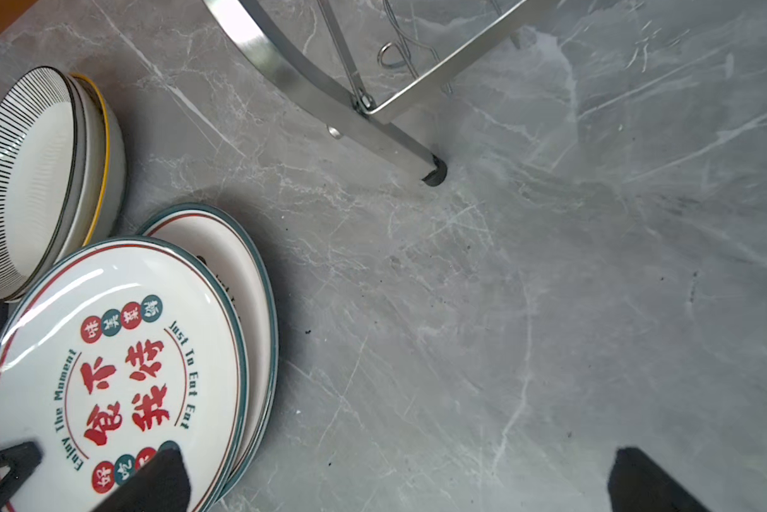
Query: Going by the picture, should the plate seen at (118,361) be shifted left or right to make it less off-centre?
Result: Right
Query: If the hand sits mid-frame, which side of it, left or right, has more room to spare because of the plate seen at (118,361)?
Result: Right
